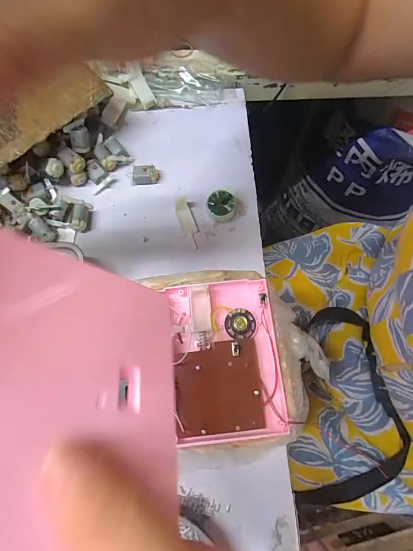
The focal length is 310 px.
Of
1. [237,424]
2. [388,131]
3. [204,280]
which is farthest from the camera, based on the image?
[388,131]

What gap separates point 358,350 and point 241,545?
0.216 metres

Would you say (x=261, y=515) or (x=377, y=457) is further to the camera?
(x=377, y=457)

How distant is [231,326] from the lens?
0.287 metres

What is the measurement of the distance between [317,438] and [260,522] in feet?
0.395

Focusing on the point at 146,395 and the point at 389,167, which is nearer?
the point at 146,395

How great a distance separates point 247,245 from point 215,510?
251 millimetres

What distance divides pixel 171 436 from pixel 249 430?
0.486ft

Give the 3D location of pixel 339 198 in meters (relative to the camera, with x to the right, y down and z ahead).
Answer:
(0.310, -0.180, 0.721)

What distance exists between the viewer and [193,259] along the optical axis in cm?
34.2

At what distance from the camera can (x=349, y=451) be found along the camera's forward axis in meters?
0.344

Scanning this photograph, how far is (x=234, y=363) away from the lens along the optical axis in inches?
10.90

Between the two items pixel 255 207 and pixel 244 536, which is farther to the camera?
pixel 255 207

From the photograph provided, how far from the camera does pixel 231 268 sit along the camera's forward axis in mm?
341

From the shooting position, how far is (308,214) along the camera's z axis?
0.860 meters

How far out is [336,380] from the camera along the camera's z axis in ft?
1.150

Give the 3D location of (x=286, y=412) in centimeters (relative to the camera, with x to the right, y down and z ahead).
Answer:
(6.7, 11.5, 26.5)

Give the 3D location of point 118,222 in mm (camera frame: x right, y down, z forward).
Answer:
(-102, -62, 360)

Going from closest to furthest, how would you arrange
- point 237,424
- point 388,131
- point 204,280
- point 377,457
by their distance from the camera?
1. point 237,424
2. point 204,280
3. point 377,457
4. point 388,131

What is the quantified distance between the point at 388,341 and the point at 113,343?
0.861ft

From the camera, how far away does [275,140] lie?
2.535 feet

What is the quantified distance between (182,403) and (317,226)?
2.377ft

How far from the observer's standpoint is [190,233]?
1.153 ft
